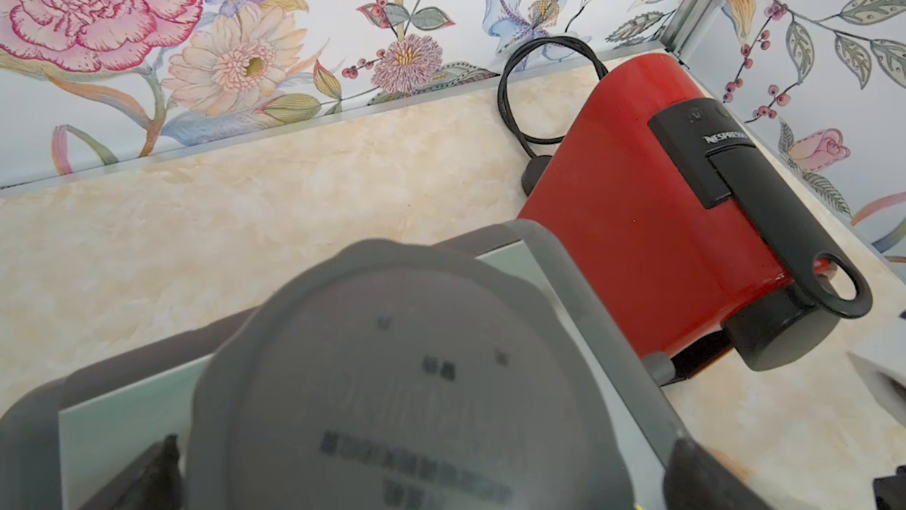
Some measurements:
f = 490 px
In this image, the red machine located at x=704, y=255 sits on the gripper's right.
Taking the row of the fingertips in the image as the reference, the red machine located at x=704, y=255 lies above it.
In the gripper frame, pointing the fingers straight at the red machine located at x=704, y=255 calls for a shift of 16.7 cm to the right and 7.8 cm down.
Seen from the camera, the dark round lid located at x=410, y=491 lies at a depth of 6.7 cm.
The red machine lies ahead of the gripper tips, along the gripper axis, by 18.6 cm.
